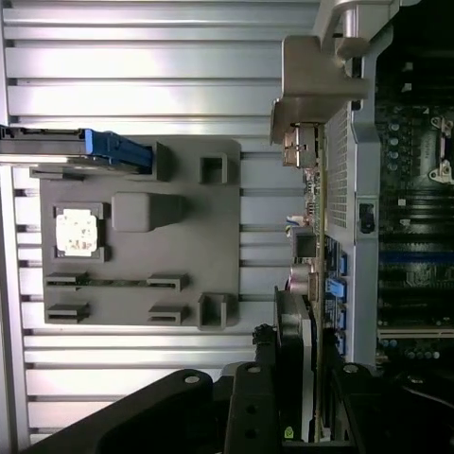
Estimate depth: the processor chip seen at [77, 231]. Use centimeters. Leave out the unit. 39.1
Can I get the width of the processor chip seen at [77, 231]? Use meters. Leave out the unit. 0.045
